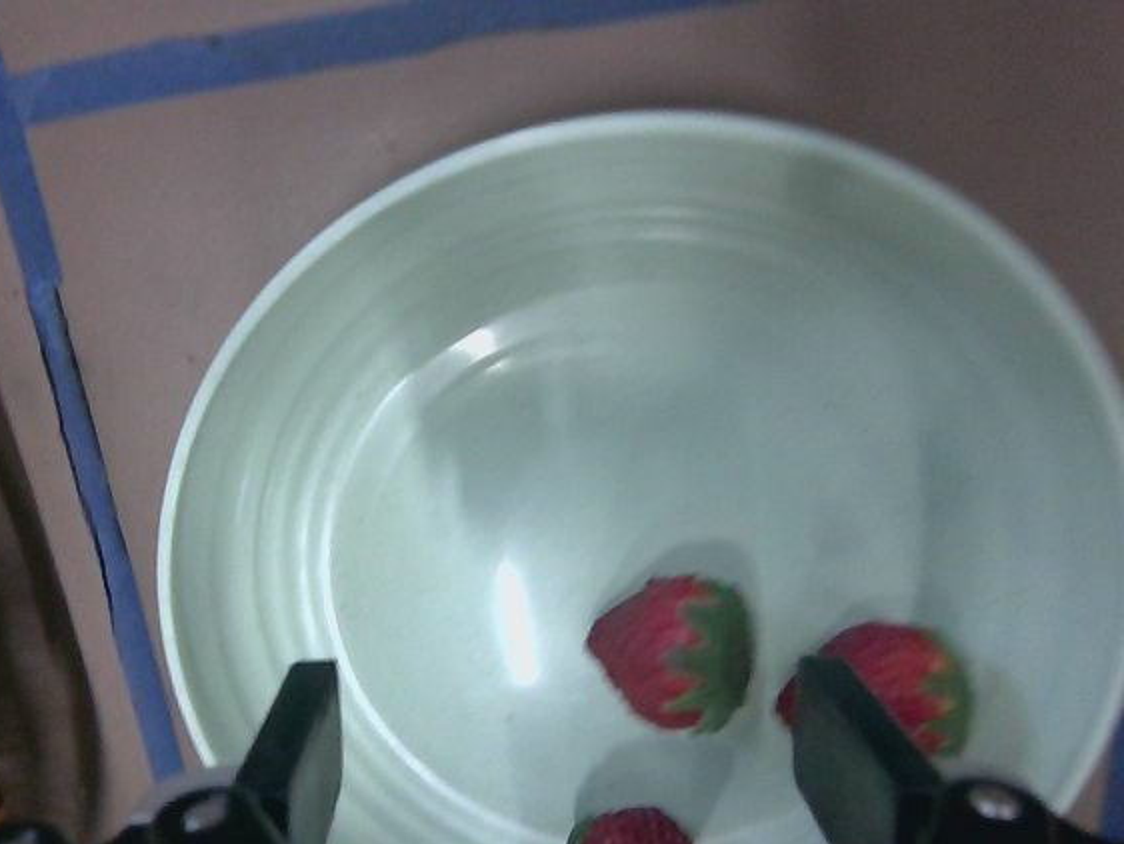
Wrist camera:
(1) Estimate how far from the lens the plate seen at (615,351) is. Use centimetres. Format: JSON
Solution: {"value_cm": 18.8}
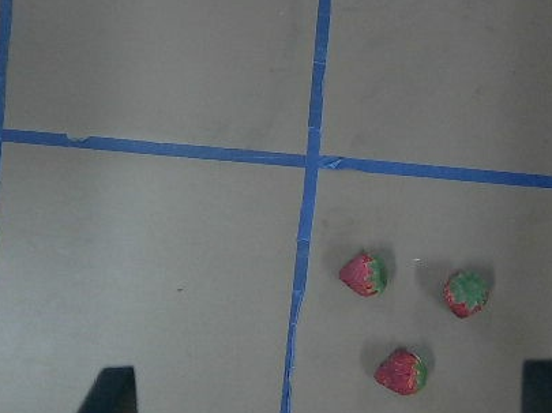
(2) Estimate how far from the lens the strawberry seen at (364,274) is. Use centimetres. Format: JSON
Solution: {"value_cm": 46.6}
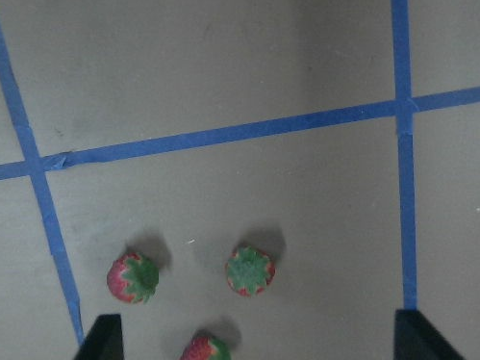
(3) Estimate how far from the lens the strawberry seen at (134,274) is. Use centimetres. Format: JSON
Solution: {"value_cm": 27.9}
